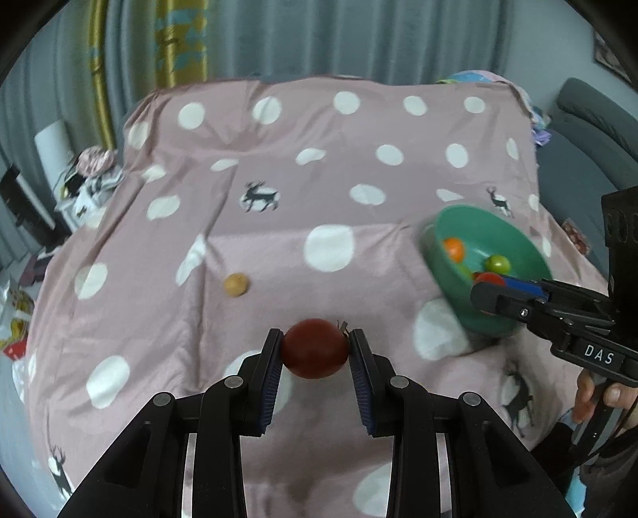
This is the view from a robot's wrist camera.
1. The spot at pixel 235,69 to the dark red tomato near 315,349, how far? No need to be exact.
40 inches
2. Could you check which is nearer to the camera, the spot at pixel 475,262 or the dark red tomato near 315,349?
The dark red tomato near 315,349
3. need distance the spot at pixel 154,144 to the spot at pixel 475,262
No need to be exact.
29 inches
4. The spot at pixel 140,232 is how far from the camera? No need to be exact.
13 inches
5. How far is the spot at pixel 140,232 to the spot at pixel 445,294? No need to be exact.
18 inches
